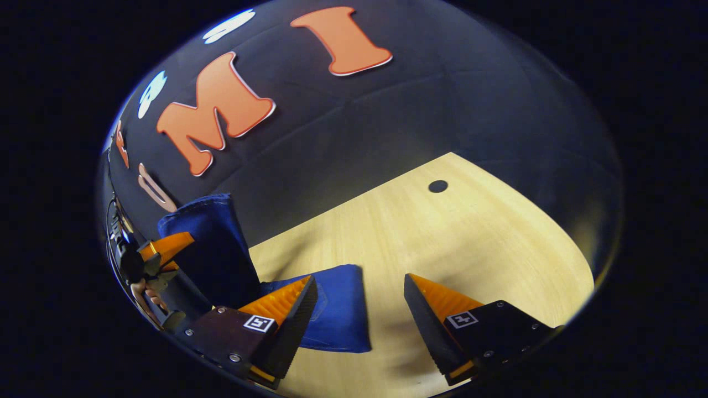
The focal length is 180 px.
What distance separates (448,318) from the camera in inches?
2.39
